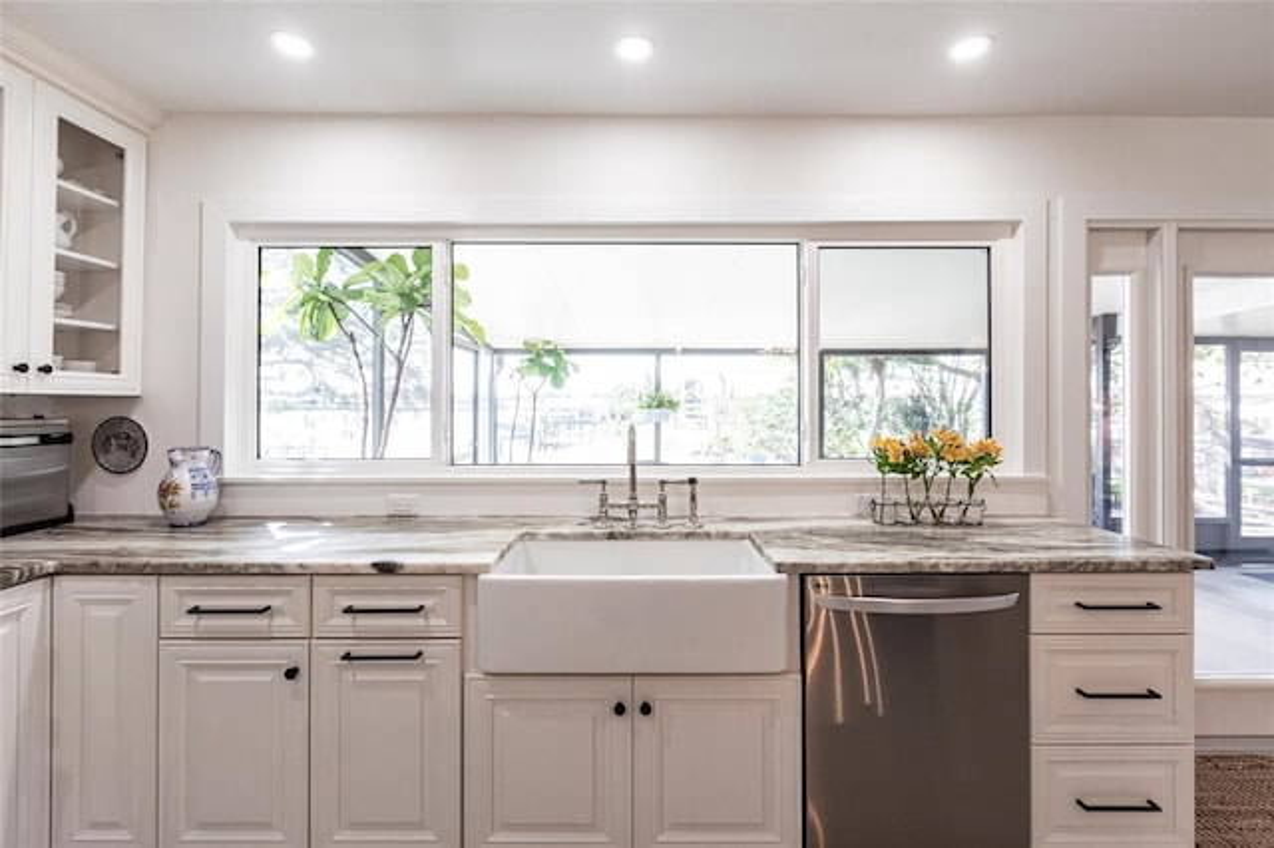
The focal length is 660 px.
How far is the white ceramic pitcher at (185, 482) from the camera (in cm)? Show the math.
Edge pixels: (189, 447), (189, 526)
Actual size: about 26.7 cm
Size in pixels = 526 - 447 = 79 px
Distance from the camera = focal length * actual size / size in pixels = 660 * 26.7 / 79 = 223.1 cm
